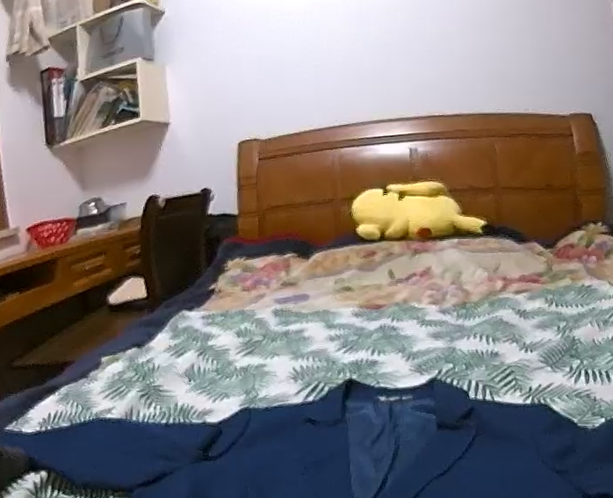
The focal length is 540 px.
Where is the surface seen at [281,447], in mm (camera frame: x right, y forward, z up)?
(-32, 604, -232)

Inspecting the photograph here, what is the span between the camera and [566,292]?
109.5 cm

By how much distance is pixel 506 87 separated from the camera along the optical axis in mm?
2012

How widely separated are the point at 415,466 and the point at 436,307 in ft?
2.313

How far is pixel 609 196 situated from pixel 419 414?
5.711ft

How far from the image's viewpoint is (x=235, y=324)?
3.887 ft

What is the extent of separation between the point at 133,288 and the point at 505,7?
6.017 ft

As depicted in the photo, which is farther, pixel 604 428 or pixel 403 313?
pixel 403 313

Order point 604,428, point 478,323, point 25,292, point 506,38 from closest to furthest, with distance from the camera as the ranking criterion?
point 604,428 → point 478,323 → point 25,292 → point 506,38

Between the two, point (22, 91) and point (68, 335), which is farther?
point (22, 91)

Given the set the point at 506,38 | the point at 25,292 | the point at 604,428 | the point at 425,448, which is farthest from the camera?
the point at 506,38

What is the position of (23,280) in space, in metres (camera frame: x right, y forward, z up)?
(-0.967, 1.666, -0.061)

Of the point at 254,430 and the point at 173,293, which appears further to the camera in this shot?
the point at 173,293

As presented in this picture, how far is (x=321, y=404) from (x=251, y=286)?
1.033 m

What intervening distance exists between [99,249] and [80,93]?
813 mm

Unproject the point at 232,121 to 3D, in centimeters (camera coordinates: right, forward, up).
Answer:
(-32.3, 229.9, 56.2)

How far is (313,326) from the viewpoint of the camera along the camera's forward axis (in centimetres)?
113.5

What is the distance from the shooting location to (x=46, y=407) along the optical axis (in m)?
0.813

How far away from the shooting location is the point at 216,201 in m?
2.371

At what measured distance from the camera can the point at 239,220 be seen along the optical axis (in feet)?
7.357

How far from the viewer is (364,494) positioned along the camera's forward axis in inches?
19.15

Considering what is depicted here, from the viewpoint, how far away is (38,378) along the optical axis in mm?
1524

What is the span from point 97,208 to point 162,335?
146.0 cm
